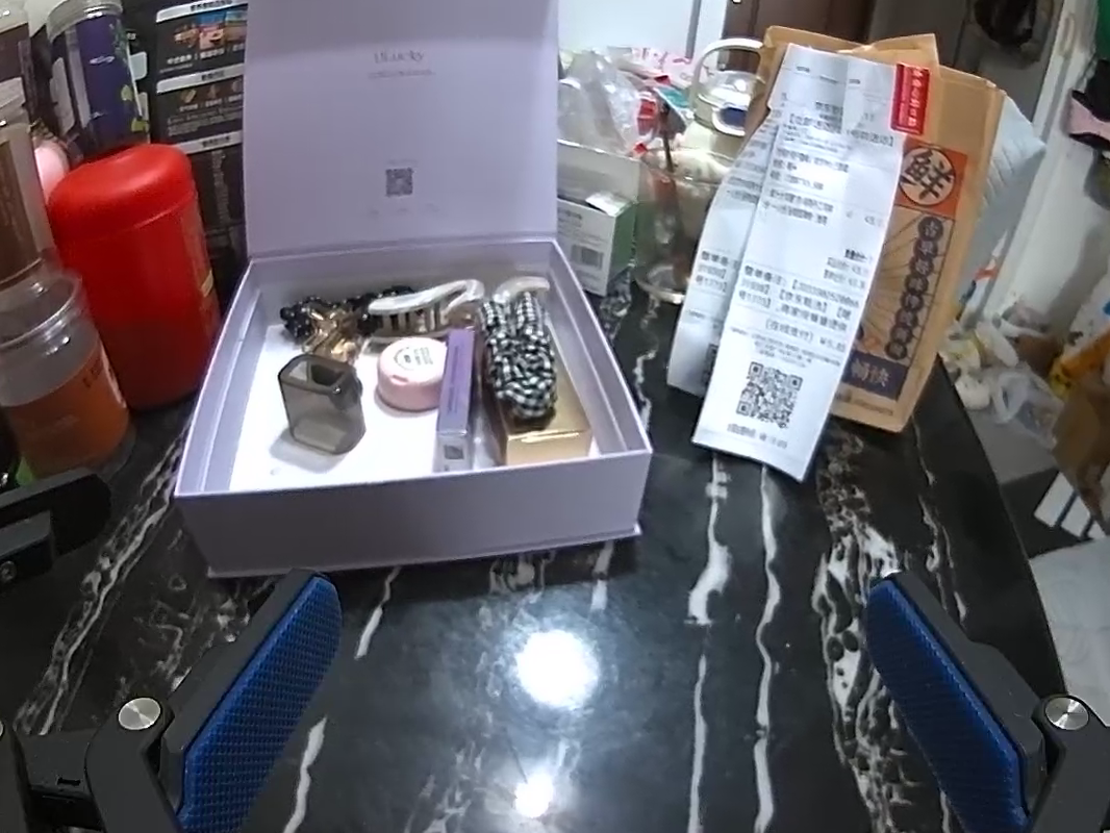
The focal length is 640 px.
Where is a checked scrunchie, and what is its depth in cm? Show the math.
Position in the image: (524, 353)
Opposite edges: (483, 362), (554, 354)
Apparent size = √((554 − 483)² + (362 − 354)²) = 71 px
Real size ≈ 3.6 cm
Depth = focal length × real size ÷ apparent size = 640 × 3.6 ÷ 71 = 32.5 cm
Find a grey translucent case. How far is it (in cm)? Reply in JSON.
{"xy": [321, 402], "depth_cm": 32.7}
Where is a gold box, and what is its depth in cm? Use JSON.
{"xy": [550, 442], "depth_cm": 32.1}
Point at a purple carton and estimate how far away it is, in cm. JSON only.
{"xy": [458, 400], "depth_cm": 31.2}
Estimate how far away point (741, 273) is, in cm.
36.6
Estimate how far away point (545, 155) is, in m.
0.434
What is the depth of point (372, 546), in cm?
28.2
